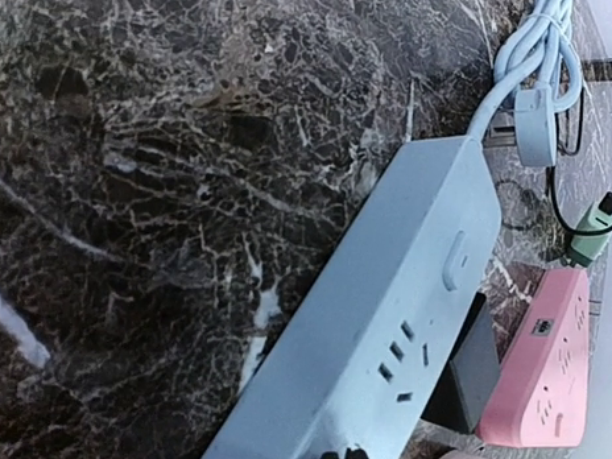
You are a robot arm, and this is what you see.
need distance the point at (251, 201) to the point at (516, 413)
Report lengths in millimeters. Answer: 190 mm
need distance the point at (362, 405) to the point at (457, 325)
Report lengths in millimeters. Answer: 48 mm
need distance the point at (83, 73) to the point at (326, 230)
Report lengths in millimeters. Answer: 78 mm
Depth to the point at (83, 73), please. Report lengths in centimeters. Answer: 8 cm
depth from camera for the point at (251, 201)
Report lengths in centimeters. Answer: 11 cm
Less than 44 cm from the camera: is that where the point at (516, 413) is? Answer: yes
